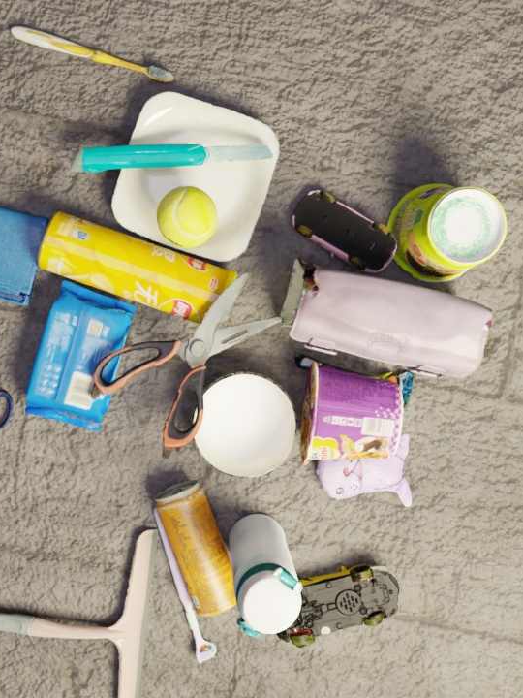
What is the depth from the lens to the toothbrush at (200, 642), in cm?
103.7
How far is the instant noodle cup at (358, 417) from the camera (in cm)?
97.5
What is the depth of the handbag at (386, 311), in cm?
95.0
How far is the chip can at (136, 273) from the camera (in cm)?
98.8
